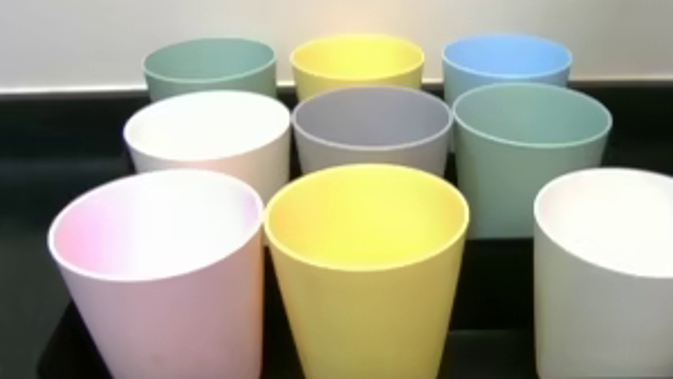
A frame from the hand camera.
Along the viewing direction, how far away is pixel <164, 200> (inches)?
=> Somewhere near 11.8 inches.
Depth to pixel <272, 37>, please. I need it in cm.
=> Its depth is about 47.5 centimetres.
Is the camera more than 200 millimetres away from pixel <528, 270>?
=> yep
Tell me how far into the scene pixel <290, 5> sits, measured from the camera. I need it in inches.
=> I'd say 18.4 inches.
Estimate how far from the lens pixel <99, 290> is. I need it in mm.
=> 246 millimetres or so.
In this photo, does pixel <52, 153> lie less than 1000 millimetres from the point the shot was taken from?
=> yep
